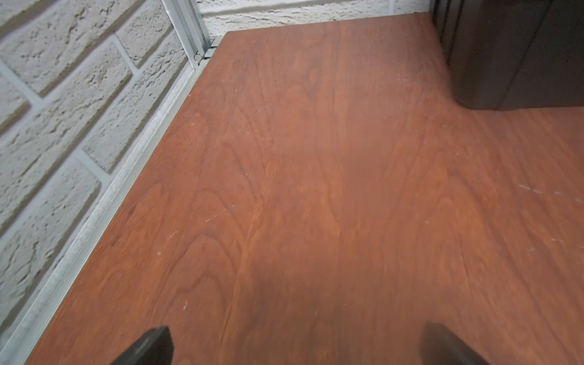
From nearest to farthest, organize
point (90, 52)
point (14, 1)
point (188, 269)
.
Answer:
point (188, 269) < point (14, 1) < point (90, 52)

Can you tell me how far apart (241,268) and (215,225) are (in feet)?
0.141

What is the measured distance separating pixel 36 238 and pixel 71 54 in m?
0.165

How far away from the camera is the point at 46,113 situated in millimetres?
248

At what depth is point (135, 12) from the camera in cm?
33.5

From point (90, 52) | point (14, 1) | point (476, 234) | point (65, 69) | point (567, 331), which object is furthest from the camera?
point (90, 52)

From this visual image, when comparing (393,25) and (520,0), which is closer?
(520,0)

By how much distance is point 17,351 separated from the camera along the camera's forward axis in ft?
0.742

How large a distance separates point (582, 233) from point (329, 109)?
198mm

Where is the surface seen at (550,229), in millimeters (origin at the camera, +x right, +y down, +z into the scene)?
(158, 27, 161)

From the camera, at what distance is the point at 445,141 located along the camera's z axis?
8.43 inches

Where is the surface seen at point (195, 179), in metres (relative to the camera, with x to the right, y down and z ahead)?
(-0.088, -0.003, 0.247)

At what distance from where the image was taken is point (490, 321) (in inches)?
5.53

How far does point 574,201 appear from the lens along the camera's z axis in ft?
0.549

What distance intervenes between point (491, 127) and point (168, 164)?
0.943 feet

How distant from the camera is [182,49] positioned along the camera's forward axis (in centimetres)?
41.9

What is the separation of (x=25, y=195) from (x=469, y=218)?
35.0cm

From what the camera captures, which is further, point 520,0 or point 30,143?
point 30,143

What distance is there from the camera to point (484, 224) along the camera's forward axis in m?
0.171

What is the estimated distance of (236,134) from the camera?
10.73 inches

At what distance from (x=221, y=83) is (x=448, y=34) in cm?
25.4

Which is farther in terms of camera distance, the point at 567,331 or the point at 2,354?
the point at 2,354

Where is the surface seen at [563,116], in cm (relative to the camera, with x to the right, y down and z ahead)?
(21.3, -4.9, 20.5)
